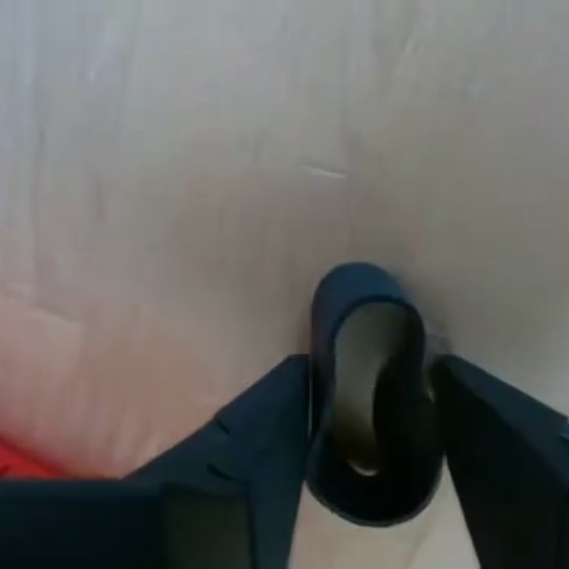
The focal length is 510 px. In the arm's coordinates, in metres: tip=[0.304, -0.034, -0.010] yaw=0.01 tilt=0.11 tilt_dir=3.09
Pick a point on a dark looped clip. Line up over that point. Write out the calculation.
Dark looped clip: pixel (367, 394)
Where the gripper would land: (372, 378)
Offset right in the image ≈ 0.000 m
Offset up in the image ≈ -0.002 m
Image right, in the arm's axes = (cos(yaw), sin(yaw)) = (cos(0.01), sin(0.01)) = (1.000, 0.010)
Image up, in the arm's axes = (-sin(yaw), cos(yaw)) = (-0.010, 1.000)
Move = offset right * image right + offset up * image up = 0.000 * (1.000, 0.010) + (-0.002) * (-0.010, 1.000) = (0.000, -0.002) m
Target = tip + move = (0.304, -0.034) + (0.000, -0.002) = (0.304, -0.036) m
Length of the move = sqrt(0.000^2 + (-0.002)^2) = 0.002 m
Already lined up (within 0.02 m)? 0.002 < 0.02, so yes
